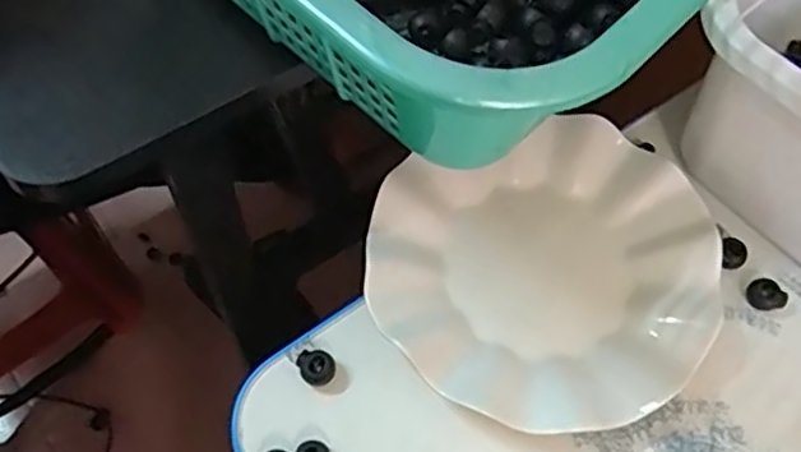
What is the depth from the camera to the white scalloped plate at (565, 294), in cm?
40.5
